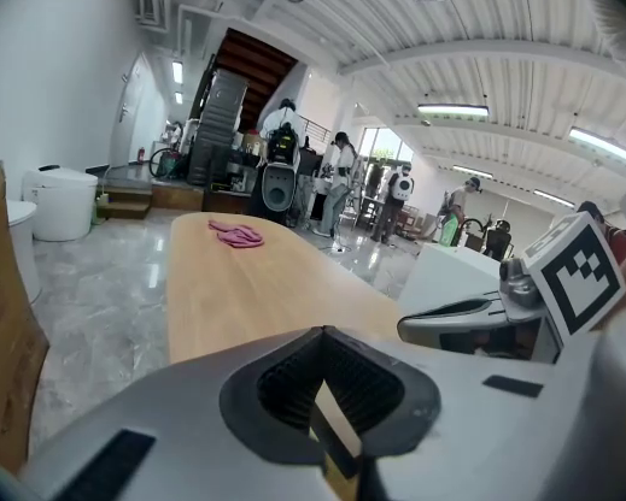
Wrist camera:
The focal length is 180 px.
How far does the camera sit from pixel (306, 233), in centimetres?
256 centimetres
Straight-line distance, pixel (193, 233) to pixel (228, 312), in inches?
15 inches
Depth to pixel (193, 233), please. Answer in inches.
21 inches
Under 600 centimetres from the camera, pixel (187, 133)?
Yes
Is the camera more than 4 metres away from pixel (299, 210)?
No
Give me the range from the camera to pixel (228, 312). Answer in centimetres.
29 centimetres
